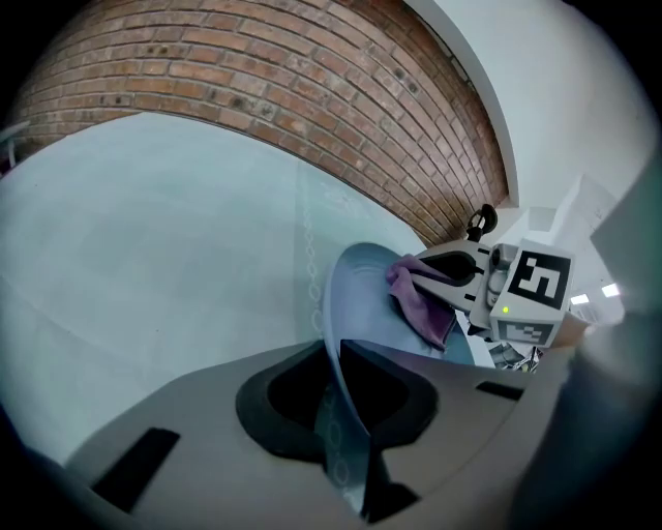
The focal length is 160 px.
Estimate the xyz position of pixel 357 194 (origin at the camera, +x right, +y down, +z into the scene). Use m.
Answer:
(0.091, -0.245, 0.520)

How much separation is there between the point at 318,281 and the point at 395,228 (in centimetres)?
44.6

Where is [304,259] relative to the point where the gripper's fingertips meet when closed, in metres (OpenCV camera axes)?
(-0.037, -0.058, 0.060)

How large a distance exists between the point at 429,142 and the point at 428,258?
62.9 centimetres

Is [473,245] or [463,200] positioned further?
[463,200]

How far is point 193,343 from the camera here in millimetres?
70

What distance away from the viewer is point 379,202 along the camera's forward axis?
674 millimetres

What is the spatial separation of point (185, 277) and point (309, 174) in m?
0.39

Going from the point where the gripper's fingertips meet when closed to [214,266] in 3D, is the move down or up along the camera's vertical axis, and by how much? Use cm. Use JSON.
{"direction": "up", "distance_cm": 5.1}

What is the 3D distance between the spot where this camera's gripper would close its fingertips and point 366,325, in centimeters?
4.0

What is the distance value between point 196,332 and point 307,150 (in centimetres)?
58.3

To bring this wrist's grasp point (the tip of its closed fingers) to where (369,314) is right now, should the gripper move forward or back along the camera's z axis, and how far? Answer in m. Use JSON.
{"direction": "forward", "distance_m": 0.039}

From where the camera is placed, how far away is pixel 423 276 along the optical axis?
18.9 cm

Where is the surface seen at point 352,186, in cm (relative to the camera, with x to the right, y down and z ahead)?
(8.1, -29.7, 56.6)

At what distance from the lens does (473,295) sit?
13.8 centimetres

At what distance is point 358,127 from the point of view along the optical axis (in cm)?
43.1

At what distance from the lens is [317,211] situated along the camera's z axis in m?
0.26

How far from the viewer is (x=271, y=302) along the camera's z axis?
118 millimetres

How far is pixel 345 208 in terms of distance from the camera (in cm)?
35.1

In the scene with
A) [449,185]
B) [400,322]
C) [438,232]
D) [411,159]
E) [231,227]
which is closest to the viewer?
[231,227]

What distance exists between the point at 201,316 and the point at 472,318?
9.56 inches

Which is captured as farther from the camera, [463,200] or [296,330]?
[463,200]

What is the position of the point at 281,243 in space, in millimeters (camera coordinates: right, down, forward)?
(-54, -22, 165)

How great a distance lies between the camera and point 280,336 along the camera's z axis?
10.5 cm

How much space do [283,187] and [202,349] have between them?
260 millimetres

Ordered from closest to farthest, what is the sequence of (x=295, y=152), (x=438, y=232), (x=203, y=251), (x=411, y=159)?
(x=203, y=251) → (x=295, y=152) → (x=411, y=159) → (x=438, y=232)
